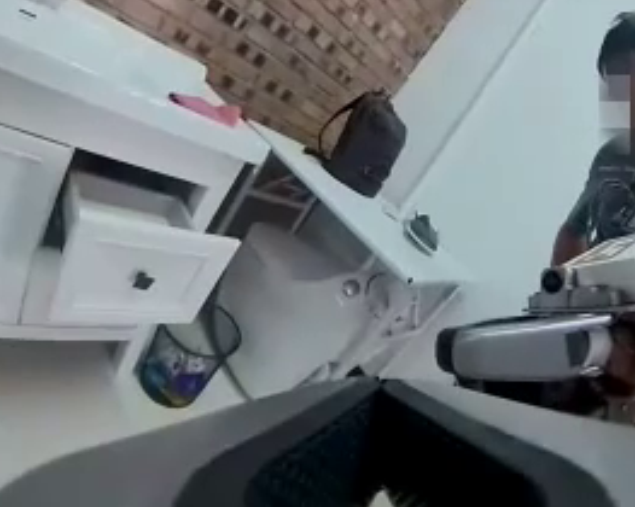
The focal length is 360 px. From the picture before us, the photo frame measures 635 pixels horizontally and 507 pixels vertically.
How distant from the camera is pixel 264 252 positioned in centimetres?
126.4

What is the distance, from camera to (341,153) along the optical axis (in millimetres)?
1273

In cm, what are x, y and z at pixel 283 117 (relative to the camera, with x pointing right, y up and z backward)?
(-14.9, 55.3, -142.6)

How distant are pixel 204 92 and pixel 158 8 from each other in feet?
0.981

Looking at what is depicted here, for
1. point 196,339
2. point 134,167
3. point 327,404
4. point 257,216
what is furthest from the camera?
point 257,216

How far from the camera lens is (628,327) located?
177mm

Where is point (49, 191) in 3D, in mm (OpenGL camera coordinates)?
(-523, 102, -638)

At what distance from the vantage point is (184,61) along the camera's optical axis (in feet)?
3.374

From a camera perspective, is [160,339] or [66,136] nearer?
[66,136]

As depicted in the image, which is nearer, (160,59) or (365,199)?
(160,59)

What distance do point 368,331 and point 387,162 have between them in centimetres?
61.8

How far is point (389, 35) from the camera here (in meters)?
1.397

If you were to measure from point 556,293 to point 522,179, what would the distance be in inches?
49.81

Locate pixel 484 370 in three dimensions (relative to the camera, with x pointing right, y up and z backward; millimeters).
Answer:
(86, -65, -179)

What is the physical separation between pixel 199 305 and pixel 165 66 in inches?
28.30

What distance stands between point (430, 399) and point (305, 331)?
1.061 meters

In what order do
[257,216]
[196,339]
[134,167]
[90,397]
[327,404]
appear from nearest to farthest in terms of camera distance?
1. [327,404]
2. [134,167]
3. [90,397]
4. [196,339]
5. [257,216]

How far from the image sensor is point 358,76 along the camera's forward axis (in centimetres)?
147.7

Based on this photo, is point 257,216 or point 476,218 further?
point 257,216

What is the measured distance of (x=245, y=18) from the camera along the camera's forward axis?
105.6cm

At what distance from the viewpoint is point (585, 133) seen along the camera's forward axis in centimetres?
112.0

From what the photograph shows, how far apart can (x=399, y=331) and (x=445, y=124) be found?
0.945 m

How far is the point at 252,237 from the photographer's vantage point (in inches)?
51.62
